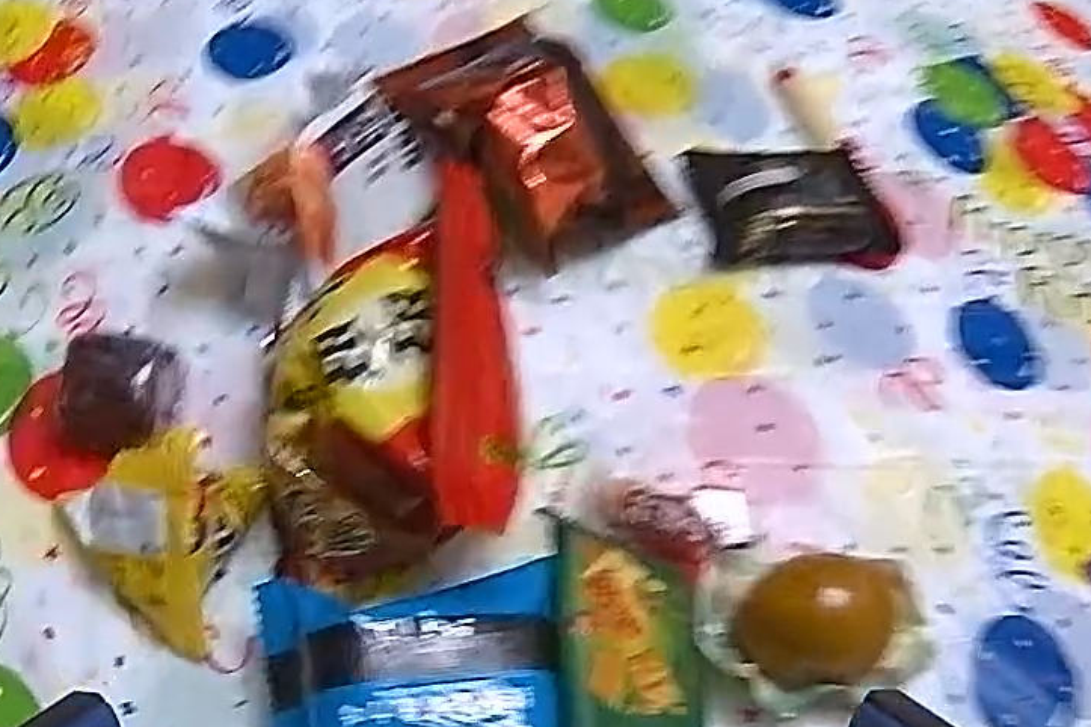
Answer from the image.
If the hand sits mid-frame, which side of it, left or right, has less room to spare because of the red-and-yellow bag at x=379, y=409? left
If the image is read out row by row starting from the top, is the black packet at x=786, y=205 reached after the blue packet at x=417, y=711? no
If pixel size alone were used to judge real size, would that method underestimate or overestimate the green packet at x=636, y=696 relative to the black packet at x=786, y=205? overestimate
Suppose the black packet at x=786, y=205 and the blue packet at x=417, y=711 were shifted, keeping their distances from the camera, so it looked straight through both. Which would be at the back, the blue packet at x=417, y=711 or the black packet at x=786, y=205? the black packet
